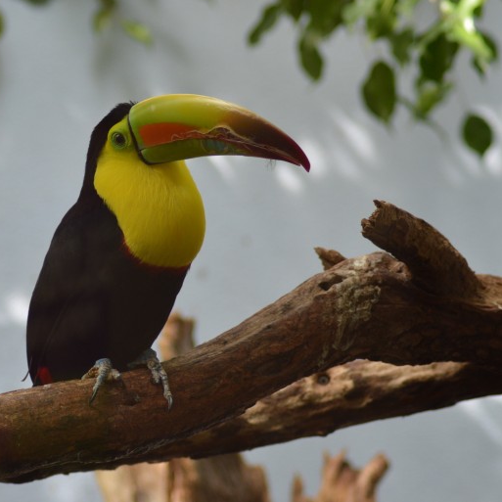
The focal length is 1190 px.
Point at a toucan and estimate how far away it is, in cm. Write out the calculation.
Pixel: (132, 235)
Opposite edges: (50, 382), (208, 97)
Size in the image = √((208 - 50)² + (382 - 97)²) = 326 px
True size ≈ 30.2 cm
Depth = focal length × true size / size in the image = 1190 × 30.2 / 326 = 110.2 cm
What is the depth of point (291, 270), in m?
1.470
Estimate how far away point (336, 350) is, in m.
1.144
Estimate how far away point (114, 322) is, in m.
1.116
